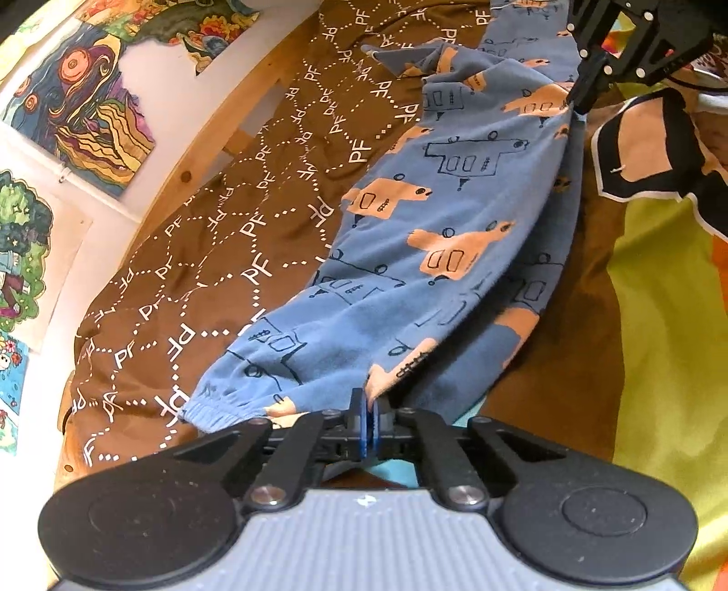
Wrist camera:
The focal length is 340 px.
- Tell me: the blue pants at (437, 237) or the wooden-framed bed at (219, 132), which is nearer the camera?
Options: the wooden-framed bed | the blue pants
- the blue pants
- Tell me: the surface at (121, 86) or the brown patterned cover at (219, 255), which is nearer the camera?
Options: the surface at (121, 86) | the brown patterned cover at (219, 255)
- the brown patterned cover at (219, 255)
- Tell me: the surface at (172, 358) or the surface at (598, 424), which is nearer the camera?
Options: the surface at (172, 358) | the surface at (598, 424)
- the surface at (598, 424)
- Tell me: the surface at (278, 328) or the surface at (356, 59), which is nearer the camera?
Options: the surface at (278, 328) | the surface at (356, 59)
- the surface at (278, 328)
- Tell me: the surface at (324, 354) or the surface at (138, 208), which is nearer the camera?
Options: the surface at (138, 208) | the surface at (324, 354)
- the surface at (324, 354)
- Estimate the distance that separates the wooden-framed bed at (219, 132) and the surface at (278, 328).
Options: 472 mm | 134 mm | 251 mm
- 472 mm
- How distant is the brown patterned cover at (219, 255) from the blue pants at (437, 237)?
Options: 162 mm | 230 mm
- 230 mm
